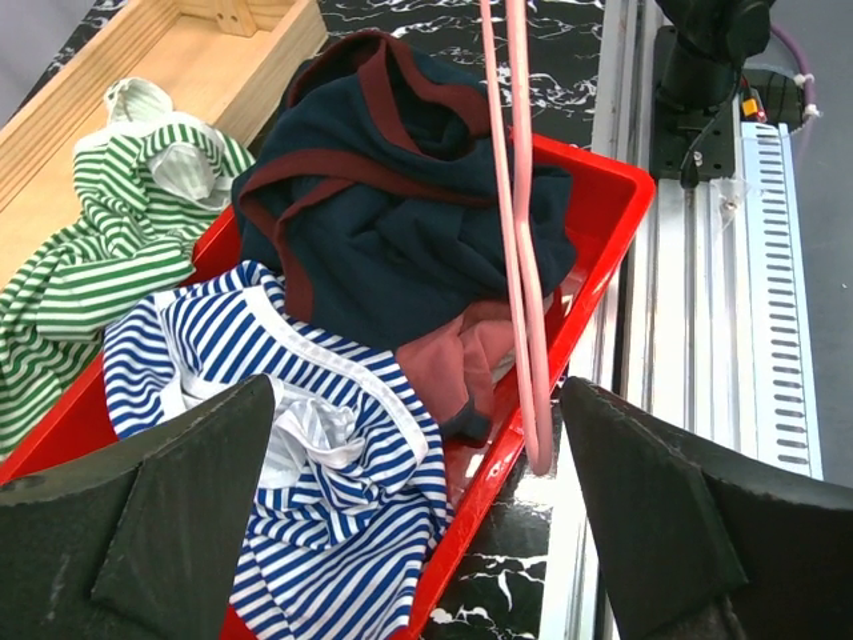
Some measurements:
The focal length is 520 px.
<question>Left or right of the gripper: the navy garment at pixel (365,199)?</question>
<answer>Left, that's it.</answer>
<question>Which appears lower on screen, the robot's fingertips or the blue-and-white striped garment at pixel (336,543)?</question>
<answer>The blue-and-white striped garment at pixel (336,543) is lower in the photo.</answer>
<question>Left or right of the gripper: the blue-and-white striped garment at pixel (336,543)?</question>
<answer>Left, that's it.</answer>
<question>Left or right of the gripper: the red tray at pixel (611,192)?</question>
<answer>Right, that's it.</answer>
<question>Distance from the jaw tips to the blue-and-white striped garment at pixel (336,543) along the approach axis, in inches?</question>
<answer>The blue-and-white striped garment at pixel (336,543) is 0.8 inches ahead.</answer>
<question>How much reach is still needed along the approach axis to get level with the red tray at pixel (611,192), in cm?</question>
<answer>About 25.2 centimetres along the axis.</answer>
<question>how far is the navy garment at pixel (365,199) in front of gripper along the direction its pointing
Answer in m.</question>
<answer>About 0.194 metres along the axis.</answer>
